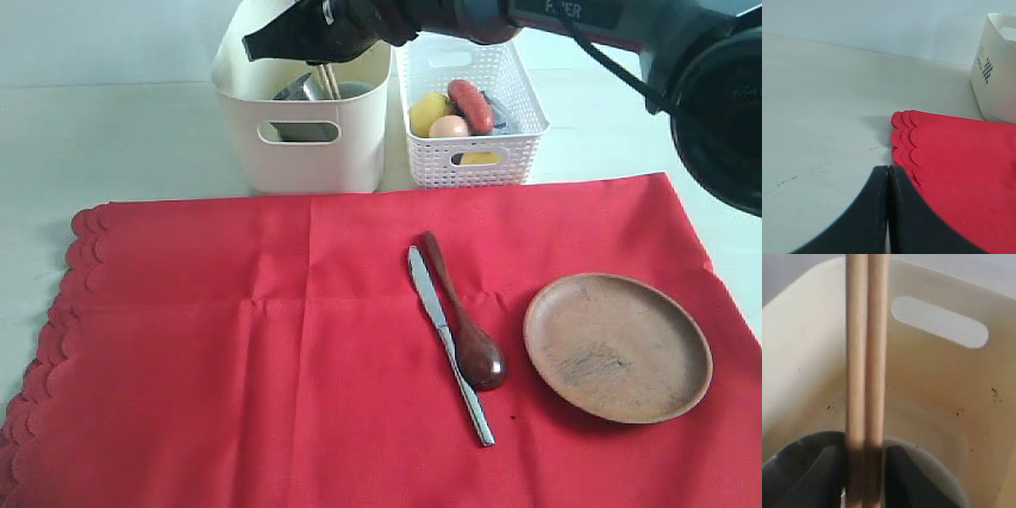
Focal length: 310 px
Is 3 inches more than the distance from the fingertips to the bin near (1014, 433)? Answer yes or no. No.
